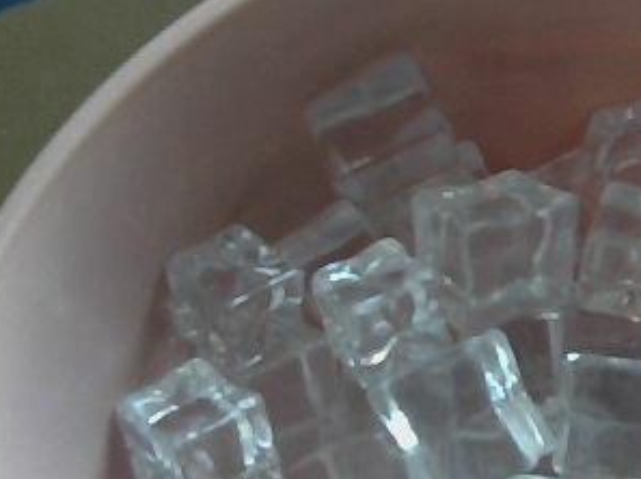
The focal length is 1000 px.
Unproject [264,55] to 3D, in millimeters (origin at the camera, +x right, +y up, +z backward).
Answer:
(-8, 29, -160)

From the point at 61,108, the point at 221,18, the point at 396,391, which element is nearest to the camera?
the point at 221,18

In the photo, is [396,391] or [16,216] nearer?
[16,216]

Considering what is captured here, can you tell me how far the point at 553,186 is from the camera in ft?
0.595

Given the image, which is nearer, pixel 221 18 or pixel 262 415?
pixel 221 18

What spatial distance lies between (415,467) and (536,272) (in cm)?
4.1

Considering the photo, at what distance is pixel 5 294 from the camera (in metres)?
0.155

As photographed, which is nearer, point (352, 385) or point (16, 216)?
point (16, 216)

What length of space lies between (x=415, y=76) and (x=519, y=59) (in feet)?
0.063

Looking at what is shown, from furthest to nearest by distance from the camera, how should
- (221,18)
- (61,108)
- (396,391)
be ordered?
(61,108), (396,391), (221,18)

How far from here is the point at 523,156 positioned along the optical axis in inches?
7.53

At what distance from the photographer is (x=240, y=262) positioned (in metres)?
0.190

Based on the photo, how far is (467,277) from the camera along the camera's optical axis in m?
0.177

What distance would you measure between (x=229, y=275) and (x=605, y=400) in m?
0.073

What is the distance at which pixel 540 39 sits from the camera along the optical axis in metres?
0.175

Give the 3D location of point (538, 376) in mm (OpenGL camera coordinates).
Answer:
(38, -24, -171)

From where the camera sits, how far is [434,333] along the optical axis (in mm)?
177

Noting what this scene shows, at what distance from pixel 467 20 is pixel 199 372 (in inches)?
3.14

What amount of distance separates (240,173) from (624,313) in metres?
0.073

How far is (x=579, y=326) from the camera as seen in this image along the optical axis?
0.171 m

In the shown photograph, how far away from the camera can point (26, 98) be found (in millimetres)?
263

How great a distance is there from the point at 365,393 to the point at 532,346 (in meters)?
0.031

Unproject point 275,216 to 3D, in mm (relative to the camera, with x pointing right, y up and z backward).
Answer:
(-8, 4, -193)
